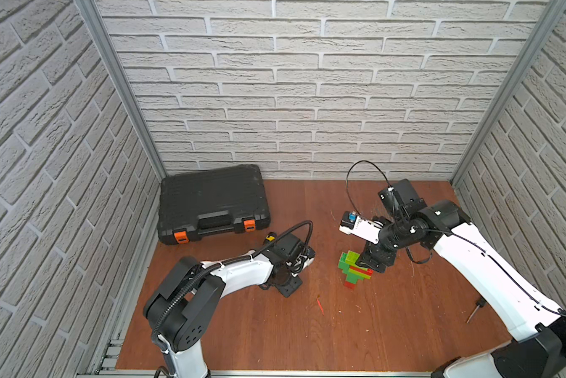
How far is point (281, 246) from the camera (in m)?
0.76
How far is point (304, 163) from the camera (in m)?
1.21
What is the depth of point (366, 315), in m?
0.89
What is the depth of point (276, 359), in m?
0.81
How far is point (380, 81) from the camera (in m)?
0.96
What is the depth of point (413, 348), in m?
0.84
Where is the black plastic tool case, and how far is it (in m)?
(197, 206), 1.046 m
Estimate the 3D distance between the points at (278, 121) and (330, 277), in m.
0.56
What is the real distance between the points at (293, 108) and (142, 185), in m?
0.61
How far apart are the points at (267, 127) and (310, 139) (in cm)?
16.8
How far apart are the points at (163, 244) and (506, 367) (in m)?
0.95
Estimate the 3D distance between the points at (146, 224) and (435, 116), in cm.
111.4
